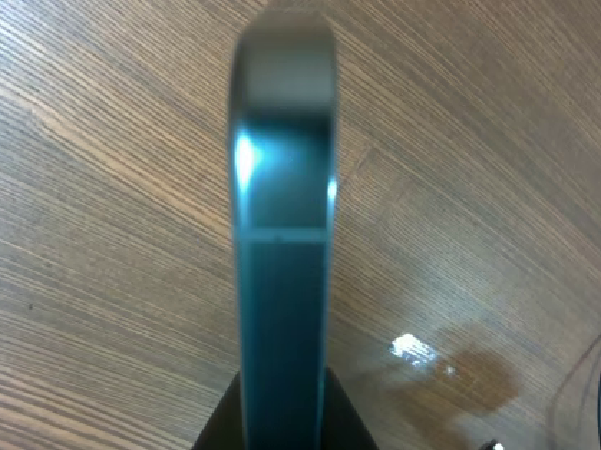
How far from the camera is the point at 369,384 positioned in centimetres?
33.4

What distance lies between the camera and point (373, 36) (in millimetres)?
277

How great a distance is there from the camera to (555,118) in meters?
0.336

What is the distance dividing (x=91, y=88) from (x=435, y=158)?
21.1 cm

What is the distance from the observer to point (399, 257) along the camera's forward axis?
31.8 cm

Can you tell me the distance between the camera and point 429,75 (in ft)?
0.968

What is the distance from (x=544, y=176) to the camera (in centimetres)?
34.5

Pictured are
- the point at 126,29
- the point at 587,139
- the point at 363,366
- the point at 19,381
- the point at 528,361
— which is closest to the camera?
the point at 126,29

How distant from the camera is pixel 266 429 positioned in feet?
0.211

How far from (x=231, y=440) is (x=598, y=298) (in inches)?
16.66

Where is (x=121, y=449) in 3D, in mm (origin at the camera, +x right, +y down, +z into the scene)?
(-111, 139, 282)

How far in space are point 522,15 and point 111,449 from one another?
1.253 ft

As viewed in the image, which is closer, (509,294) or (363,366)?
(363,366)

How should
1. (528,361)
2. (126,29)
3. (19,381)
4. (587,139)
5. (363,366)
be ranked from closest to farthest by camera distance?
(126,29), (19,381), (363,366), (587,139), (528,361)

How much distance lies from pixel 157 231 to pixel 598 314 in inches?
14.61

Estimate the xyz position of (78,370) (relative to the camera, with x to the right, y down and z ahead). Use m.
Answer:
(-0.128, 0.084, 0.262)

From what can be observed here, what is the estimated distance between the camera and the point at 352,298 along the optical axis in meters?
0.313

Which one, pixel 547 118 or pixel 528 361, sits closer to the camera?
pixel 547 118

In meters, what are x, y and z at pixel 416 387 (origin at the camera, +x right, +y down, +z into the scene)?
(0.087, 0.123, 0.350)

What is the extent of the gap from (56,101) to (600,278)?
419mm

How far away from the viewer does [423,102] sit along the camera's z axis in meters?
0.298

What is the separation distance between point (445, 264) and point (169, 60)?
0.225 m

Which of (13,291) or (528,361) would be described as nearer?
(13,291)
